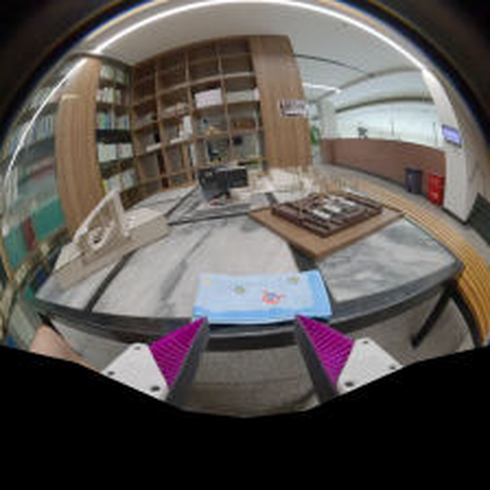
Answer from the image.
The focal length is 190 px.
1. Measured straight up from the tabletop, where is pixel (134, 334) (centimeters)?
0.0 centimetres
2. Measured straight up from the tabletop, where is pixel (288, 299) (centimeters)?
1.5 centimetres
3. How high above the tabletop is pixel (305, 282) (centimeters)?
2.0 centimetres
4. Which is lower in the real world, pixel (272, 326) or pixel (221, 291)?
pixel (272, 326)
